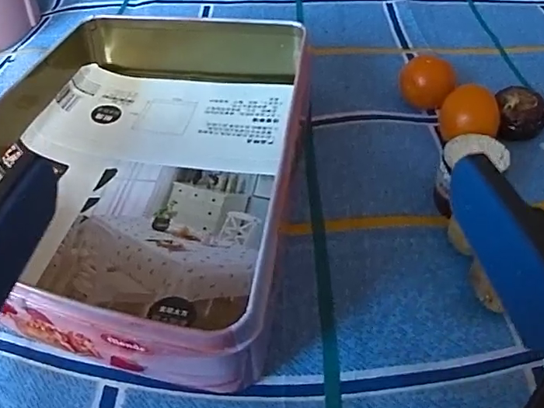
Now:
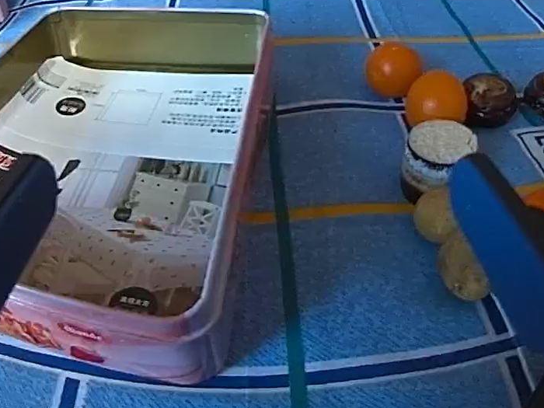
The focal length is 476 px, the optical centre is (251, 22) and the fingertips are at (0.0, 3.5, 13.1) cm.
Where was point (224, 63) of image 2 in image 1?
[259, 73]
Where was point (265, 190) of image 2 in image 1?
[301, 201]
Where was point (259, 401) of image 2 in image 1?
out of view
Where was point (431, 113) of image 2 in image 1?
[465, 126]
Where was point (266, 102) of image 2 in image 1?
[303, 114]
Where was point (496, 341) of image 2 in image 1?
[523, 352]
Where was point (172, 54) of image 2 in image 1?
[206, 62]
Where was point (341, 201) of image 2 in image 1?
[376, 213]
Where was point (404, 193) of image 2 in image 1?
[437, 206]
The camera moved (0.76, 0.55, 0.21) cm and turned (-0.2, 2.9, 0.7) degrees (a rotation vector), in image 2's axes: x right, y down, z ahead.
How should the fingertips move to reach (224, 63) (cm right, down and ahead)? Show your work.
Match in image 1: (259, 73)
Lens distortion: small
With the camera's turn undone = (259, 73) rotated by (0.2, -2.9, -0.7) degrees = (236, 71)
Parallax in x = 236 - 224 = 12 px
Pixels from centre = 236 - 251 = -15 px
Depth = (focal length · move right - pixels from centre · move ahead) / parallax = (476 · 0.76 - (-15) · 0.21) / 12 = (361.76 - (-3.15)) / 12 = 364.91 / 12 = 30.4 cm
Right of the camera = (x - centre x) · depth / focal length = (224 - 251) · 30.4 / 476 = -1.7 cm
Down from the camera = (y - centre y) · depth / focal length = (63 - 22) · 30.4 / 476 = 2.6 cm
Offset = (right, down, depth) - fingertips = (-1.7, 2.6, 30.4) - (0.0, 3.5, 13.1) = (-1.7, -0.9, 17.3) cm
Between the fingers? no
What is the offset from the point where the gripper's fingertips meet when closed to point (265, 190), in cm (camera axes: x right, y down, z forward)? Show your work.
Match in image 1: (301, 201)
Lens distortion: too large to triangulate
Depth ≈ 21.4 cm
Right of the camera ≈ 0.6 cm
Down from the camera ≈ 7.9 cm
Offset = (right, down, depth) - fingertips = (0.6, 7.9, 21.4) - (0.0, 3.5, 13.1) = (0.6, 4.4, 8.3) cm
Between the fingers? no
